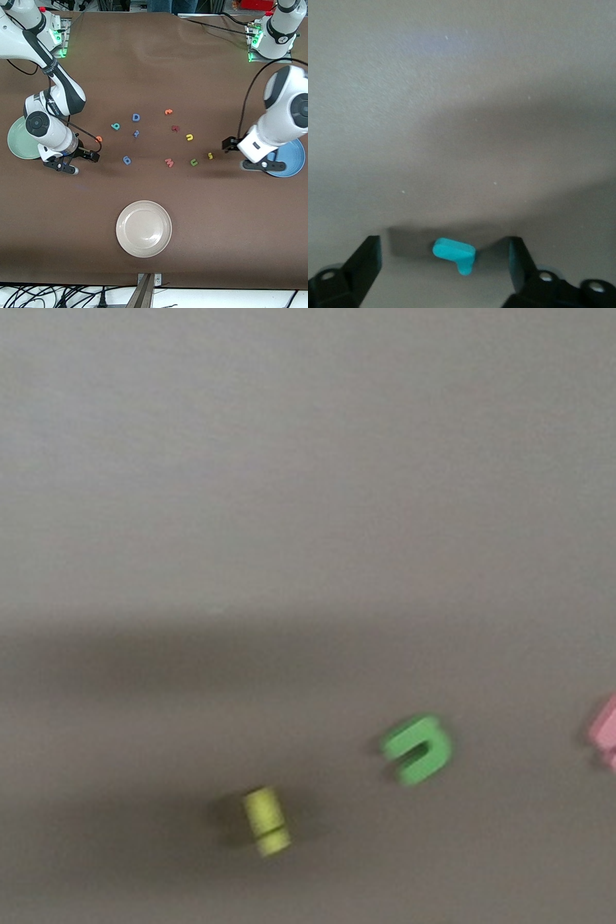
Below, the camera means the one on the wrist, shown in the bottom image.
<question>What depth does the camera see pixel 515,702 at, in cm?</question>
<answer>I'd estimate 35.3 centimetres.</answer>
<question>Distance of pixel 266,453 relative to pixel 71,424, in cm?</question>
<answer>Roughly 7.6 centimetres.</answer>
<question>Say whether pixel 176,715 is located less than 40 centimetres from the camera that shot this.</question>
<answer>yes</answer>
